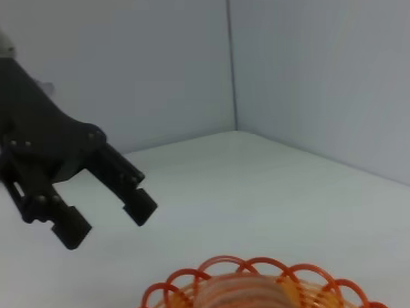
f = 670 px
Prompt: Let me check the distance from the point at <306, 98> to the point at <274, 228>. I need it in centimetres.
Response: 26.1

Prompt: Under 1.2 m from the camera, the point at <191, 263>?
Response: Yep.

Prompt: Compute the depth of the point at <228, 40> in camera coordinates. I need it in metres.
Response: 0.924

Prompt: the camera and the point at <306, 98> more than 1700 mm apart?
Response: Nope.

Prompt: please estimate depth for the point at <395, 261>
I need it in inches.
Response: 19.4

